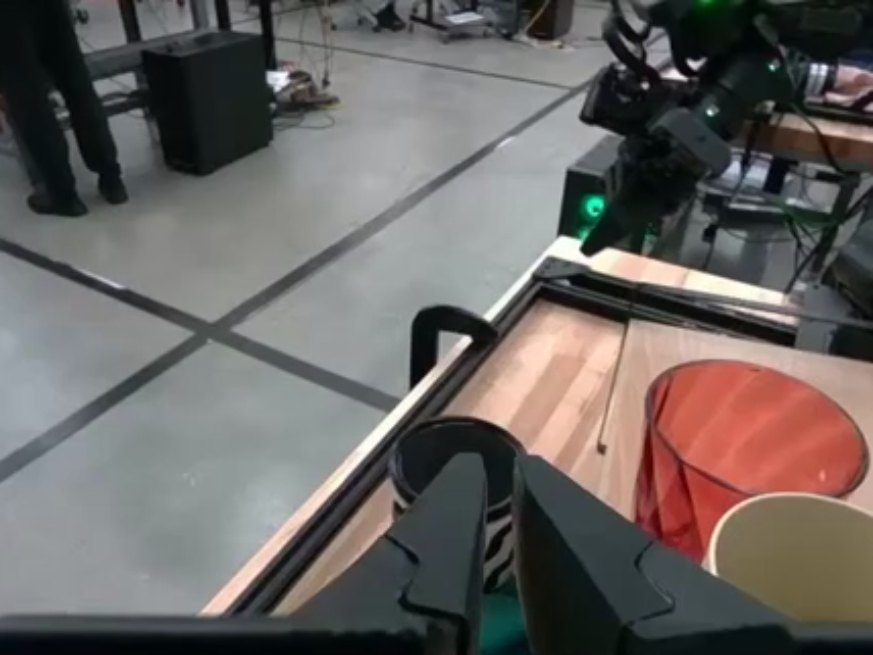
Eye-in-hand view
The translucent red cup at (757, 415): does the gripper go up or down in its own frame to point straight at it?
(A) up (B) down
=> (B)
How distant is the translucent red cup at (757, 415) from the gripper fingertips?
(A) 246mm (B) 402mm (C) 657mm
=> (A)
